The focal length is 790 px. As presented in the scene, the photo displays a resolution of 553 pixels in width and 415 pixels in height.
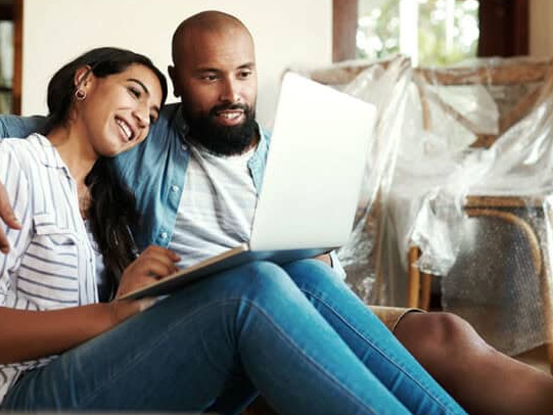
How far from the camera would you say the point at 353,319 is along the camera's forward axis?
1.02 metres

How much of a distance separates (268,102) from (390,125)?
0.48 m

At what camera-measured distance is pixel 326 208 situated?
102 cm

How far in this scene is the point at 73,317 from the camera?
0.90 meters

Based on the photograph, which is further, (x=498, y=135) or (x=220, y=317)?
(x=498, y=135)

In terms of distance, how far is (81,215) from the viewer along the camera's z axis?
44.0 inches

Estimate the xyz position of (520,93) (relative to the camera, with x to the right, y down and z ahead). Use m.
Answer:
(0.89, -0.42, 2.88)

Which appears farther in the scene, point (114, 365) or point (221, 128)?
point (221, 128)

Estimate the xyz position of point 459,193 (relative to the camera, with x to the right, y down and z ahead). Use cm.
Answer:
(58, -4, 249)

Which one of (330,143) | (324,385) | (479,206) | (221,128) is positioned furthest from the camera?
(479,206)

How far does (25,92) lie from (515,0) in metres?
2.03

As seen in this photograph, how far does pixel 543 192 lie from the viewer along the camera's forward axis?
8.24ft

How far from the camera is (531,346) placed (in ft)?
7.89

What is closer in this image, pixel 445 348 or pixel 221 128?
pixel 445 348

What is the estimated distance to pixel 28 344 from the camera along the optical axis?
89 cm

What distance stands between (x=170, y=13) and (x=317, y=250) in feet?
6.37

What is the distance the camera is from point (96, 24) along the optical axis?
2780mm

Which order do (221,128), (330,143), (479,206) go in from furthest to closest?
1. (479,206)
2. (221,128)
3. (330,143)

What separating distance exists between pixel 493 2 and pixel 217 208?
2.35 m

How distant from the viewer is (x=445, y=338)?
3.71 feet

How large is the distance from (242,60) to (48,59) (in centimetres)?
144

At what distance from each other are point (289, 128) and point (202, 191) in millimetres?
578

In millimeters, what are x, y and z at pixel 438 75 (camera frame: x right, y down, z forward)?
(589, -483, 2877)
